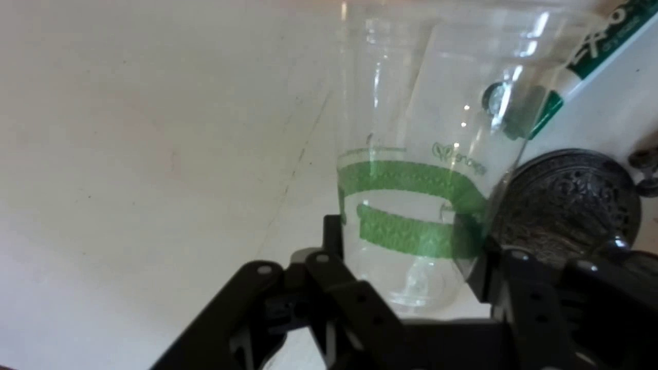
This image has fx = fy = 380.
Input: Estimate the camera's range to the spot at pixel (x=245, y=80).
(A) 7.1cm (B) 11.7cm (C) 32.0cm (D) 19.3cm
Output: D
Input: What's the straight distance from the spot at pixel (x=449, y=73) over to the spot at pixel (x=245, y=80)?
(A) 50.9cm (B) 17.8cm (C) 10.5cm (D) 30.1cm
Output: C
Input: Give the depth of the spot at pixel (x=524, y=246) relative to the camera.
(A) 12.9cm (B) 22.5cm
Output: B
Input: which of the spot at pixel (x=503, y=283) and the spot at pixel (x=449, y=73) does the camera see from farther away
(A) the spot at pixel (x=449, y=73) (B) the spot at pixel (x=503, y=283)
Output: A
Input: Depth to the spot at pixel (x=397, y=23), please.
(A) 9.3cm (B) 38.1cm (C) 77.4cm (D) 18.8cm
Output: D
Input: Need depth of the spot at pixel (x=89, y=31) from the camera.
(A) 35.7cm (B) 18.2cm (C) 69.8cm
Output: B
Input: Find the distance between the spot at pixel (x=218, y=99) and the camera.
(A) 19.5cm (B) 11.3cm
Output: A
